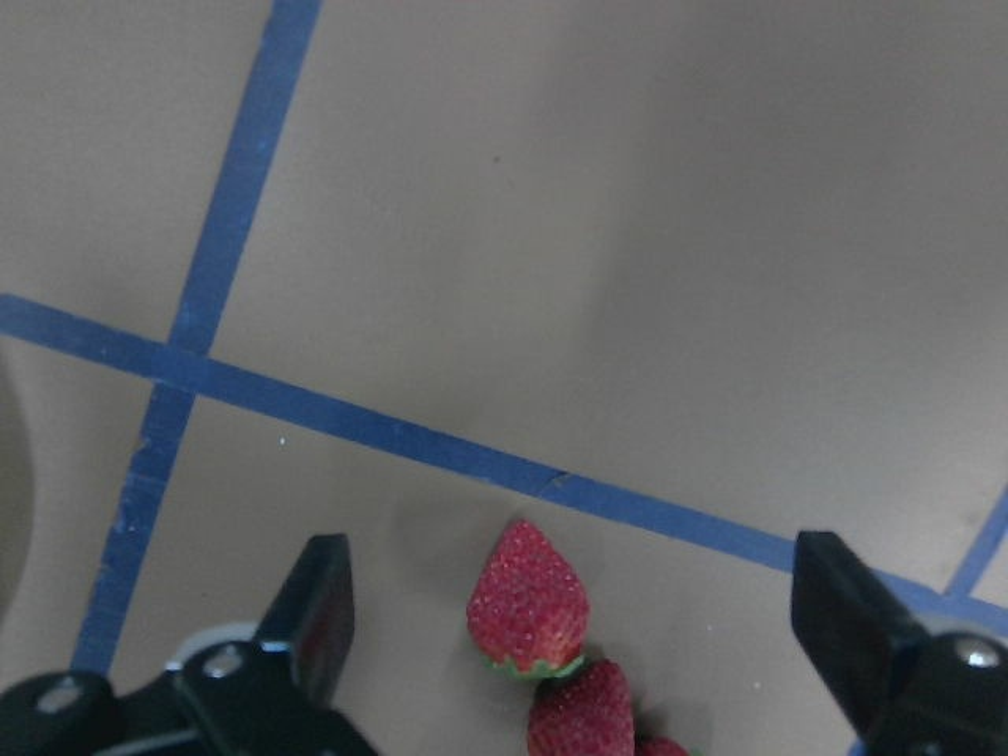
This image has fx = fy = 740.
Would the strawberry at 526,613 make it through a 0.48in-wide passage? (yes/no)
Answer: No
